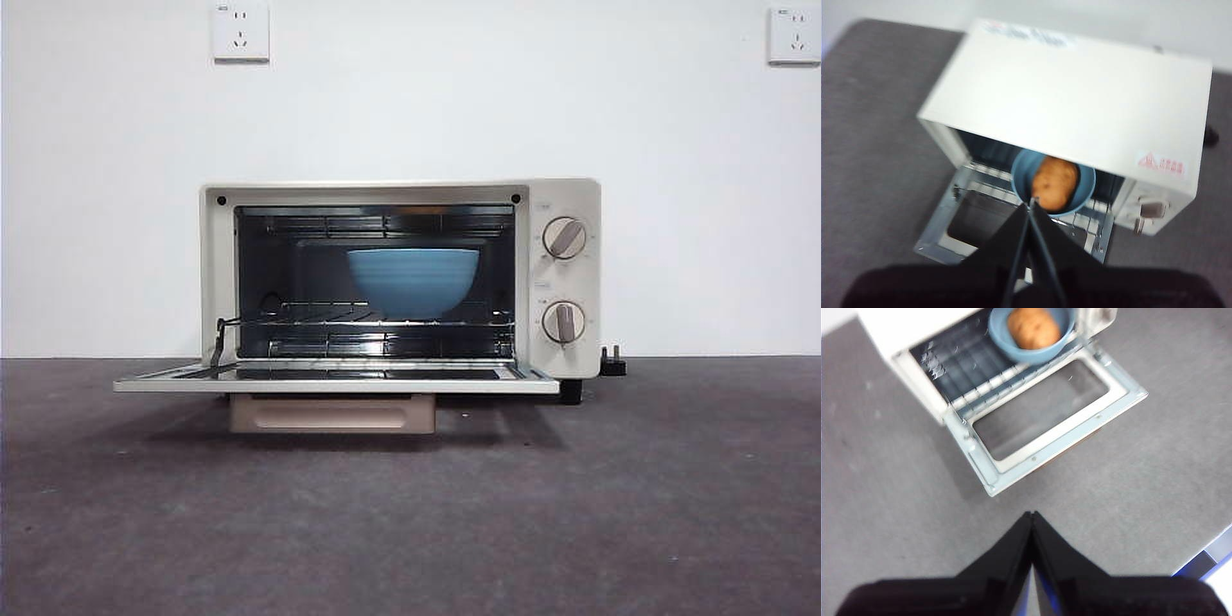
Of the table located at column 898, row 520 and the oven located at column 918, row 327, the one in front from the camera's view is the oven.
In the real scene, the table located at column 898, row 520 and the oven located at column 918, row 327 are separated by 29.6 cm, point to point.
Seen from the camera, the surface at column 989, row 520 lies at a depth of 46.1 cm.
